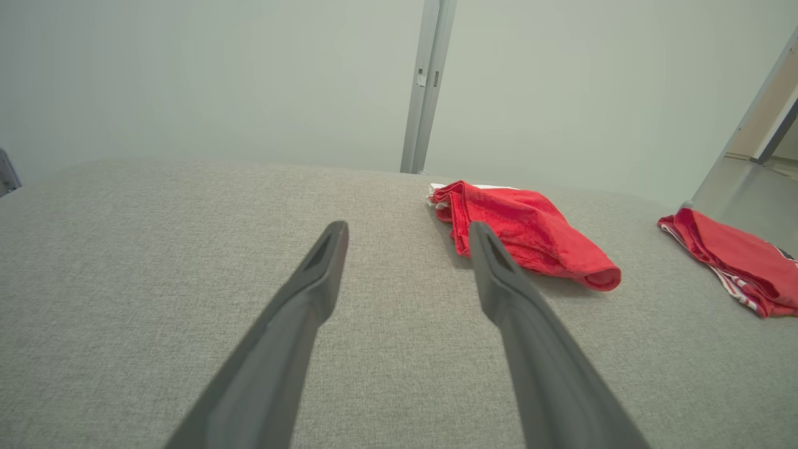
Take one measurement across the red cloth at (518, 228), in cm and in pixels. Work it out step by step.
Physical size ≈ 17.5 cm
Edges: (436, 207), (600, 249)
Apparent size = sqrt((600 - 436)^2 + (249 - 207)^2) = 169 px
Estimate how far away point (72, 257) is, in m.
0.252
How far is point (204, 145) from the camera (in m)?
0.737
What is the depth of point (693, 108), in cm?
83.7
